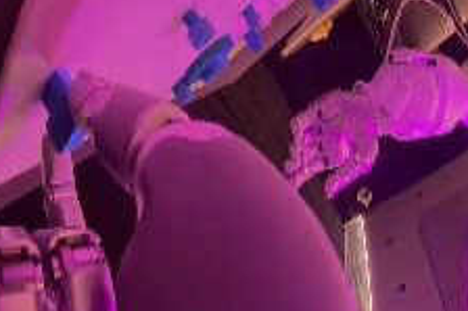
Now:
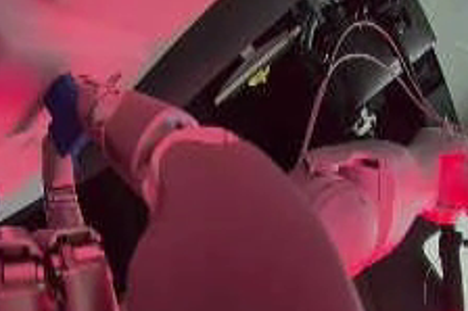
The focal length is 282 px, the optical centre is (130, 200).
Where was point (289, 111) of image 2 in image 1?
[349, 67]
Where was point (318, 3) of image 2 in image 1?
out of view
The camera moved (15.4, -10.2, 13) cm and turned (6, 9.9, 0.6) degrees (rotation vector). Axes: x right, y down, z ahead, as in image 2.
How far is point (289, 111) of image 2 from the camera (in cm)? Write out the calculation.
Match in image 1: (349, 67)
Lens distortion: too large to triangulate
Depth ≈ 203.9 cm
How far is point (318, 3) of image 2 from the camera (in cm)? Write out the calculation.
Match in image 1: out of view, so can't triangulate
Depth ≈ 90.5 cm
